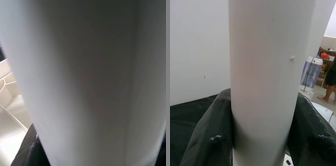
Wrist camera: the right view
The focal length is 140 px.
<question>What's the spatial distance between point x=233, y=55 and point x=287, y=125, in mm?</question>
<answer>39</answer>
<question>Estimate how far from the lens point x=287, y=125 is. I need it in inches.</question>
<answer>2.6</answer>
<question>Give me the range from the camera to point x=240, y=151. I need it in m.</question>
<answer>0.072</answer>
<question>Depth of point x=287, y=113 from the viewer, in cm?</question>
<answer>6.3</answer>
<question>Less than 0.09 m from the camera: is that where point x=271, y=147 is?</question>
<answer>Yes</answer>
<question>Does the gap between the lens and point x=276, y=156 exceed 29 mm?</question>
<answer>Yes</answer>
